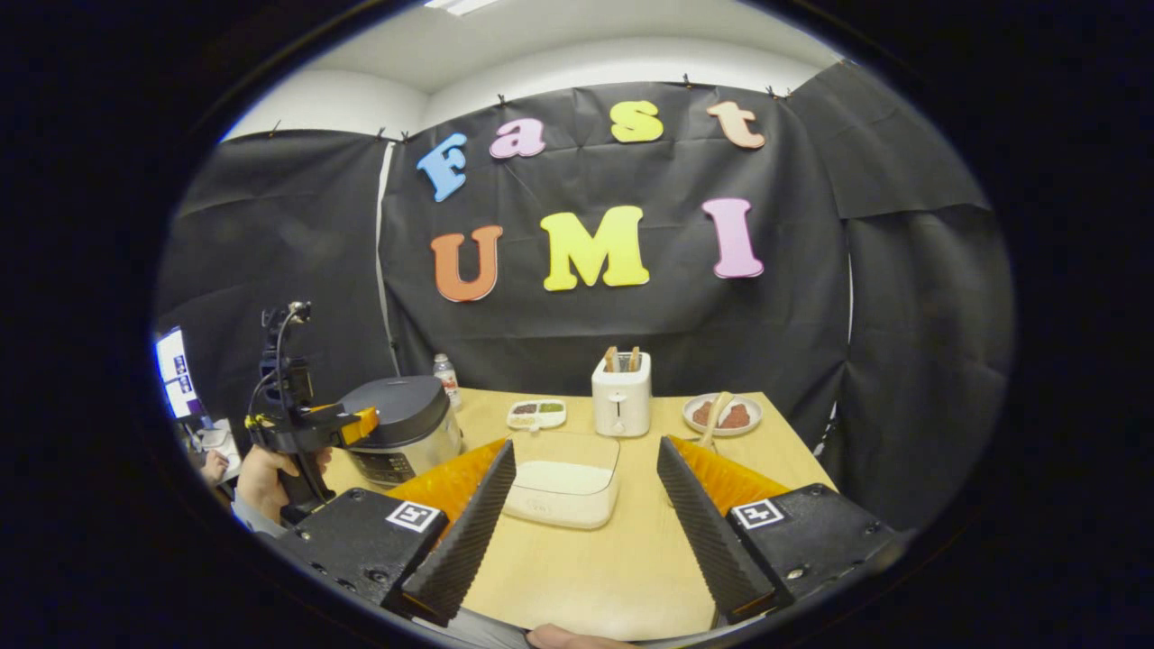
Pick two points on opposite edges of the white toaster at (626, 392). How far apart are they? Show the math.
Physical size ≈ 12.9 cm
Edges: (591, 392), (651, 392)
Apparent size = 651 − 591 = 60 px
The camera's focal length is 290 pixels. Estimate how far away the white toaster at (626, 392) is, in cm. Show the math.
Distance = focal length × physical size ÷ apparent size = 290 × 12.9 ÷ 60 = 62.4 cm
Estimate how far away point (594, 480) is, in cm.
46.1
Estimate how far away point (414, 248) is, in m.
1.020
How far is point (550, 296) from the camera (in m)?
0.989
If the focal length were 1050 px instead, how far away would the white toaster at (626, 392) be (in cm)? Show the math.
Distance = focal length × physical size ÷ apparent size = 1050 × 12.9 ÷ 60 = 225.8 cm
